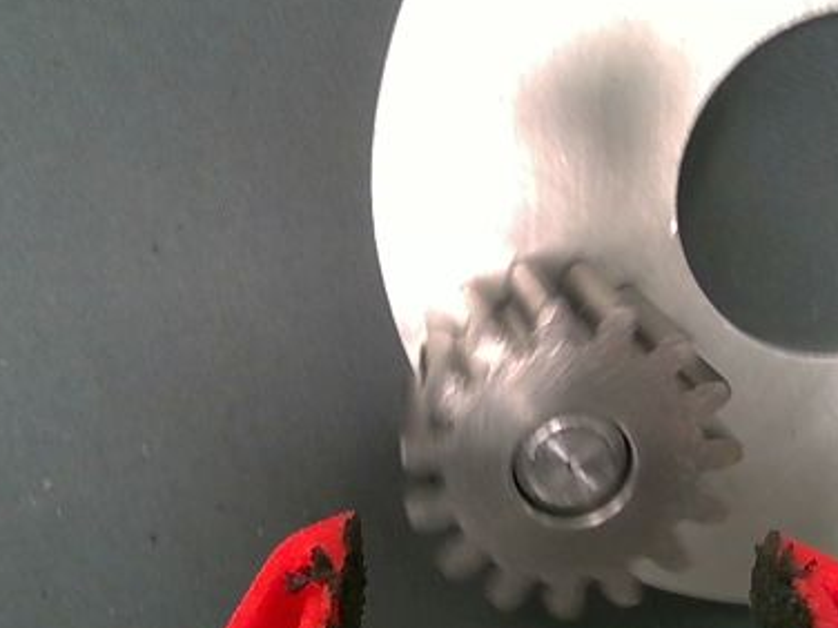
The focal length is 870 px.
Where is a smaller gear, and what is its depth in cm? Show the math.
Position in the image: (571, 466)
Endpoints: (448, 534), (684, 337)
Size in the image = √((684 − 448)² + (534 − 337)²) = 307 px
True size ≈ 3.8 cm
Depth = focal length × true size ÷ size in the image = 870 × 3.8 ÷ 307 = 10.8 cm
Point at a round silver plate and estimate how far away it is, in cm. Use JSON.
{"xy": [486, 143], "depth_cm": 12.7}
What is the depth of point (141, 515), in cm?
14.6
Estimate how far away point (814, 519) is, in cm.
14.7
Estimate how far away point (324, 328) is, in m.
0.138
